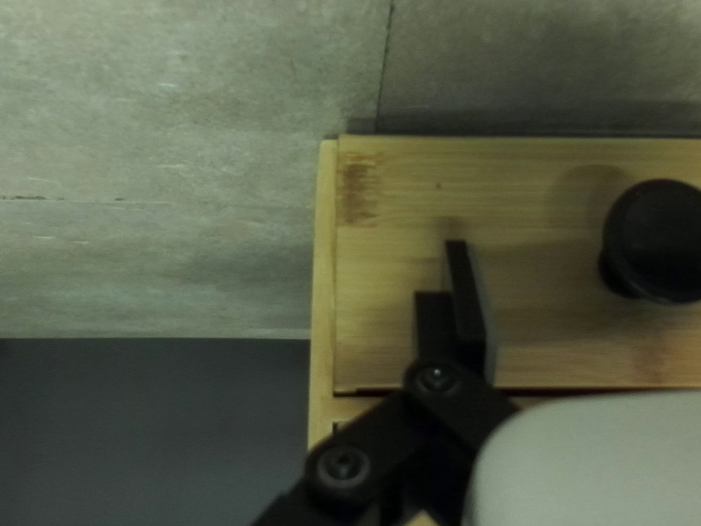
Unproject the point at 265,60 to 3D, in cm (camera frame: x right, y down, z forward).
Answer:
(-2.1, -5.1, 16.0)

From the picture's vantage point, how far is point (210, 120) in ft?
0.63

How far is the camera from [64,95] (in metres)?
0.18

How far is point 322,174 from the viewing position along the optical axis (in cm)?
18.4

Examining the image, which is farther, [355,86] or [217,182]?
[217,182]

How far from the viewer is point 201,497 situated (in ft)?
1.76

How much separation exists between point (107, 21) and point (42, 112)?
5.4 cm

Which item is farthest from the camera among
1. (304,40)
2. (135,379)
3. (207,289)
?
(135,379)

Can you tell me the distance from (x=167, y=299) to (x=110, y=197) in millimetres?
170

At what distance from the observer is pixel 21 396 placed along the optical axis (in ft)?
1.81

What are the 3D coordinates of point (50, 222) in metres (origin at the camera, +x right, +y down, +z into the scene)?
(-0.127, -0.018, 0.276)

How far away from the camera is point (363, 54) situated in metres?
0.16

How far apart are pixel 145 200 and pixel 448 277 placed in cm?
15.7

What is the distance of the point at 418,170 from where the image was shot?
0.588 ft

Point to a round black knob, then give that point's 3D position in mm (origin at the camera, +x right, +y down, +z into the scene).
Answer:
(671, 241), at (81, -6, 157)

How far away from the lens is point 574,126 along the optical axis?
0.19 meters

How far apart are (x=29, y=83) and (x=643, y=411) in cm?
16.8

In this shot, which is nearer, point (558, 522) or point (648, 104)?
point (558, 522)
